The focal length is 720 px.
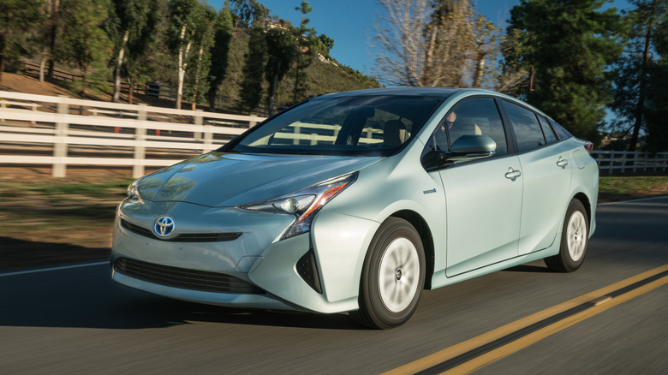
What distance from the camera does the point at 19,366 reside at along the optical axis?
3770 millimetres

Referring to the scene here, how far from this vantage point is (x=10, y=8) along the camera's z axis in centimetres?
3916

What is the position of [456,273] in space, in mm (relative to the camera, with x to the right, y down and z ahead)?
(888, 622, 5219)

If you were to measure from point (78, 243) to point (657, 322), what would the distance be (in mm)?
5863

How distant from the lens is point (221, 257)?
4.10 m

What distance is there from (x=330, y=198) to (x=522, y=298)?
2.35 meters

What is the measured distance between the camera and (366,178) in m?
4.52

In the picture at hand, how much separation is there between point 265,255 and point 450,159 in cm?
179

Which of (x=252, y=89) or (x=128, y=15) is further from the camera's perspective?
(x=252, y=89)

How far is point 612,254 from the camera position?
8273 millimetres

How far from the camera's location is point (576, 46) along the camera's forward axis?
4166 centimetres

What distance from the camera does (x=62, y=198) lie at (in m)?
10.9

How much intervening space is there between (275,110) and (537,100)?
28.3 metres

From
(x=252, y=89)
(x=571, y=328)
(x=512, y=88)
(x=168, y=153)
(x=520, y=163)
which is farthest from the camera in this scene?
(x=252, y=89)

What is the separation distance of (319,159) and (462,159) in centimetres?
117

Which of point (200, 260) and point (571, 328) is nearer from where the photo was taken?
point (200, 260)

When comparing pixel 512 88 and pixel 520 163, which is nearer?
pixel 520 163

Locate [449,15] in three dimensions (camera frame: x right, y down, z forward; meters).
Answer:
(3.04, -4.54, 19.08)

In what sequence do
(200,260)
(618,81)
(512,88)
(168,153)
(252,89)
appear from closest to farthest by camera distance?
(200,260) < (168,153) < (512,88) < (618,81) < (252,89)

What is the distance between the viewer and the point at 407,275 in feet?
15.5

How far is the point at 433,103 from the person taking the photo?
18.1ft

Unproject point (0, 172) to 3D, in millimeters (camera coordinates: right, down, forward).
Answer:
(-5958, -268, 12898)

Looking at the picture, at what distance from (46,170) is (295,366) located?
1126cm
